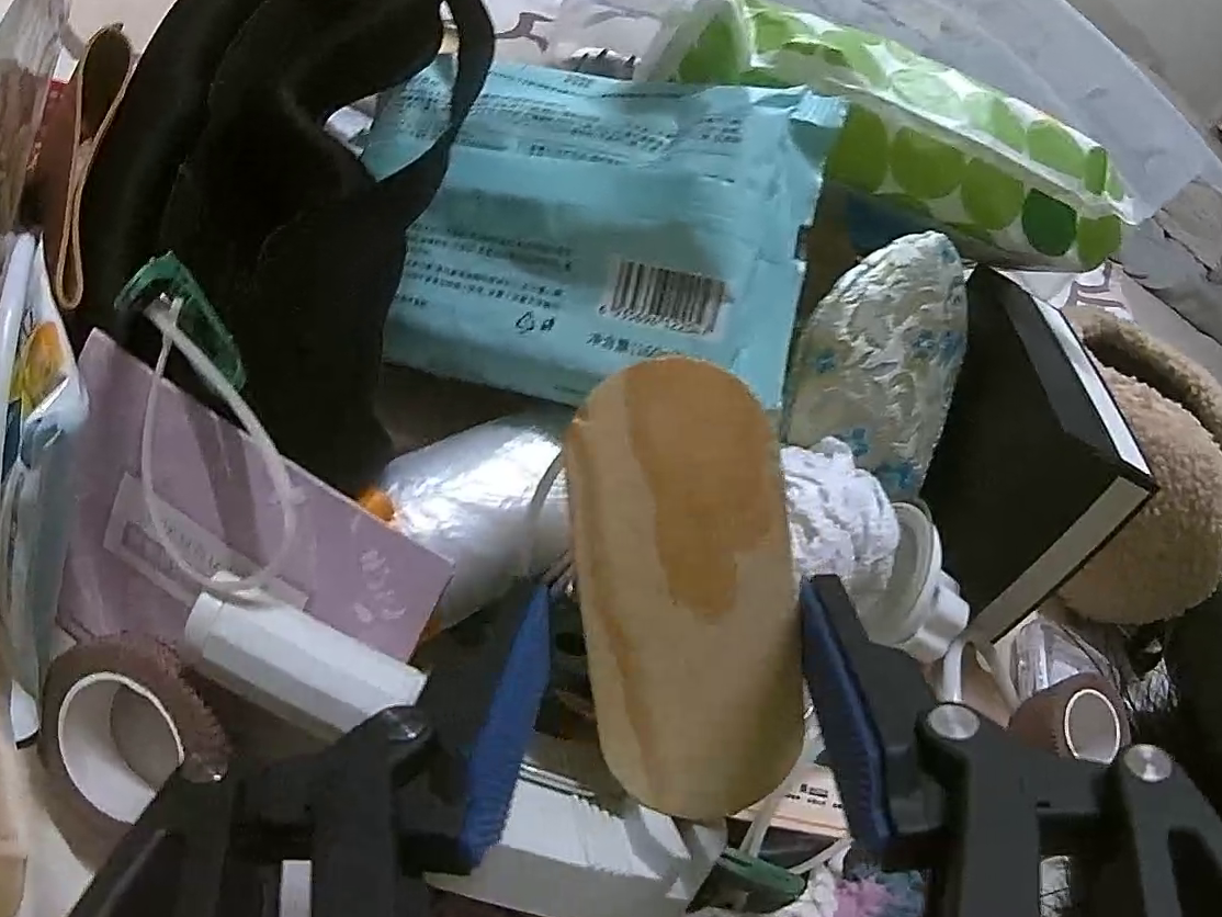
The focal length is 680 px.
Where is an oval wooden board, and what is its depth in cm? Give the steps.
Location: (672, 456)
Endpoints: (580, 601), (793, 576)
Apparent size = √((793 − 580)² + (601 − 576)²) = 214 px
Actual size ≈ 3.5 cm
Distance from the camera = focal length × actual size ÷ apparent size = 680 × 3.5 ÷ 214 = 11.1 cm
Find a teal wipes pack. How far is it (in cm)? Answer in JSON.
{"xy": [606, 224], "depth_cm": 15.3}
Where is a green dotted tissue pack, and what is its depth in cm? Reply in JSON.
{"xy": [940, 145], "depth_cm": 18.1}
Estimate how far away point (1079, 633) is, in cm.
26.3
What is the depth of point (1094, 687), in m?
0.18
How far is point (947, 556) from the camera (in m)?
0.21
